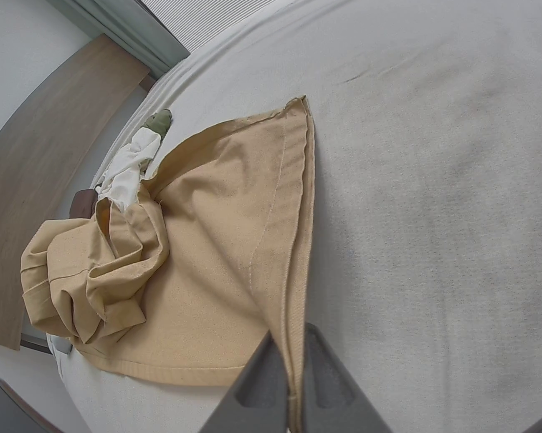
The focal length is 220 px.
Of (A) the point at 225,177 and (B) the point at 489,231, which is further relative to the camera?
(A) the point at 225,177

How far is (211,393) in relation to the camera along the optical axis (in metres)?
0.11

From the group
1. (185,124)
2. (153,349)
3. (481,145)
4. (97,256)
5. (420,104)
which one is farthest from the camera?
(185,124)

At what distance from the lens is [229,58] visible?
0.43m

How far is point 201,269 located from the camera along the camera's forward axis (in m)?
0.15

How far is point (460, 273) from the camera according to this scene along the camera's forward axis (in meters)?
0.08

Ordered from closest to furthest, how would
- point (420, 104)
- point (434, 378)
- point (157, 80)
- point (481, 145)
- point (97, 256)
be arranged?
1. point (434, 378)
2. point (481, 145)
3. point (420, 104)
4. point (97, 256)
5. point (157, 80)

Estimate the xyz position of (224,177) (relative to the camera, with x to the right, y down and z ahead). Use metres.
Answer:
(-0.039, -0.033, 0.179)

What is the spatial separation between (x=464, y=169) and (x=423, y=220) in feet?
0.13

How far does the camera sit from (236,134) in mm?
199

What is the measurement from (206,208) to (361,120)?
0.452ft

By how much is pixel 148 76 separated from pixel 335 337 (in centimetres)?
156.5

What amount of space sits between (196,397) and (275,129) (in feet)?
0.69

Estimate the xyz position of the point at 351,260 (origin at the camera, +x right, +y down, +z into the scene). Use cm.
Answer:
(4.4, 2.4, 11.2)

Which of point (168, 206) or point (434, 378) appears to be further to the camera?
point (168, 206)

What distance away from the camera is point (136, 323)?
17.2 centimetres

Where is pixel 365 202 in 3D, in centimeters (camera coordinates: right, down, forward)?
(5.5, -0.8, 12.0)

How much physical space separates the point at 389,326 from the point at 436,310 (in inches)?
0.92

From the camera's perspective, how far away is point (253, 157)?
17.2 cm

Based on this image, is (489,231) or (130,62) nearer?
(489,231)

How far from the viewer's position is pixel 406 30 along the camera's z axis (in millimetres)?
163

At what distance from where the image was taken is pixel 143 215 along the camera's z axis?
0.19m

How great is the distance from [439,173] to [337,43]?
23.2cm
